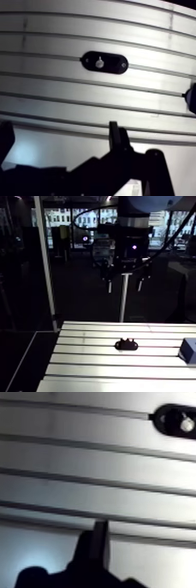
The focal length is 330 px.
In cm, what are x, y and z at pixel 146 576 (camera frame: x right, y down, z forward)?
(7.2, 13.1, 48.1)

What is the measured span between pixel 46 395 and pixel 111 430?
10.5 cm

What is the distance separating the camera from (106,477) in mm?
466

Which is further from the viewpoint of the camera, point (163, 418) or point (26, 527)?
point (26, 527)

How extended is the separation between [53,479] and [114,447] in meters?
0.099

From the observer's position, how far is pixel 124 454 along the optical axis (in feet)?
1.499

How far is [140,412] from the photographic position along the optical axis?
44.6 cm

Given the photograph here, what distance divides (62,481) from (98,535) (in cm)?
32.9

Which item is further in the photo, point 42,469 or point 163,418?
point 42,469

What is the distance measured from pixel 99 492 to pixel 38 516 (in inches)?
3.90

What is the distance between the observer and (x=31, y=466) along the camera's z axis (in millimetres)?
470

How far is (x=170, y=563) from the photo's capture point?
0.473 meters

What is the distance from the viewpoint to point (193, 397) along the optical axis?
1.414 feet

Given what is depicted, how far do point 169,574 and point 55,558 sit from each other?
0.173 metres

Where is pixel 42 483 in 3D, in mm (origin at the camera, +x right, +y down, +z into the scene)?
(-81, -9, 475)

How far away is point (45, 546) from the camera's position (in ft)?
1.578

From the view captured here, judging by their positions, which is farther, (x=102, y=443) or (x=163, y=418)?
(x=102, y=443)

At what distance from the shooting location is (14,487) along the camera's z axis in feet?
1.573

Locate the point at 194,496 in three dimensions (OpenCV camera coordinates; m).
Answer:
(0.140, 0.010, 0.463)

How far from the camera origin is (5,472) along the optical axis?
0.479m

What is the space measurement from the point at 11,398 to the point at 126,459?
0.188 metres
